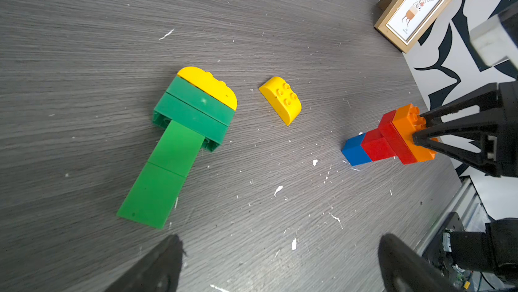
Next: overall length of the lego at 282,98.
I'd put the lego at 282,98 at 0.06 m.

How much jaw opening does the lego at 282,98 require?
About 0.04 m.

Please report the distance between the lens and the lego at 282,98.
0.27 m from the camera.

